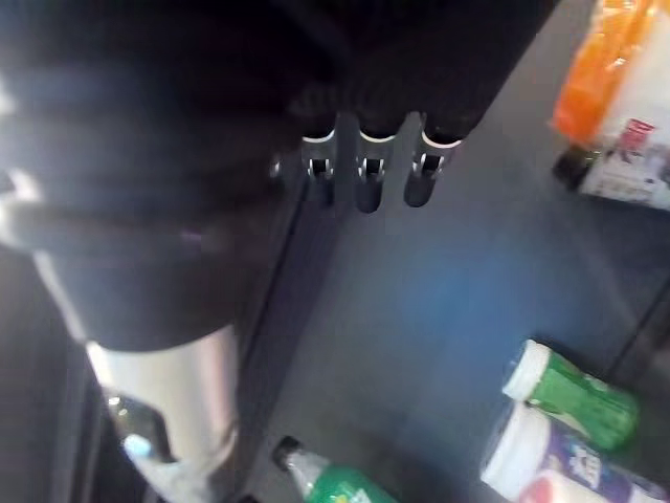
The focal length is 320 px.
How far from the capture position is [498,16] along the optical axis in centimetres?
5.2

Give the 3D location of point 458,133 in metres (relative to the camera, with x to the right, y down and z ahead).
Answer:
(0.043, -0.043, 0.104)

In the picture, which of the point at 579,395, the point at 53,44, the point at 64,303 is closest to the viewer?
the point at 53,44

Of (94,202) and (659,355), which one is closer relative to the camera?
(94,202)

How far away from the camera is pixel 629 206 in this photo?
8.93 inches

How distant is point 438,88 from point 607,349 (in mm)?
267

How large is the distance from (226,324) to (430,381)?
271 millimetres

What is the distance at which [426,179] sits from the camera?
139 millimetres

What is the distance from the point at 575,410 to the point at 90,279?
0.28 m

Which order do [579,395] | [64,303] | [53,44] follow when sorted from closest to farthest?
1. [53,44]
2. [64,303]
3. [579,395]

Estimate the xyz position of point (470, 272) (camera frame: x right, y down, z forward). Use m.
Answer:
(0.127, 0.008, 0.278)

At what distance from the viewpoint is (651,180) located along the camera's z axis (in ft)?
0.59

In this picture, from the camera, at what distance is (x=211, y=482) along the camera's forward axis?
8.6 cm

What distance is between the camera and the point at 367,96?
0.219ft

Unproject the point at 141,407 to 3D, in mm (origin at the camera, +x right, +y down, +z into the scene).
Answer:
(-41, 32, 69)

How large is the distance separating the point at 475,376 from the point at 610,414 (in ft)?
0.29

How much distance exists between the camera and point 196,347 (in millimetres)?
66

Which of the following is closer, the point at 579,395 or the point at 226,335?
the point at 226,335

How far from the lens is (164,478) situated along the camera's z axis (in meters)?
0.08

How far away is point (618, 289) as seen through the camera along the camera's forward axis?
23.0cm

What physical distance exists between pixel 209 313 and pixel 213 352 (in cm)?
1.1

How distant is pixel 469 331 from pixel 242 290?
0.26 meters

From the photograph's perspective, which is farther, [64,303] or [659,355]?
[659,355]
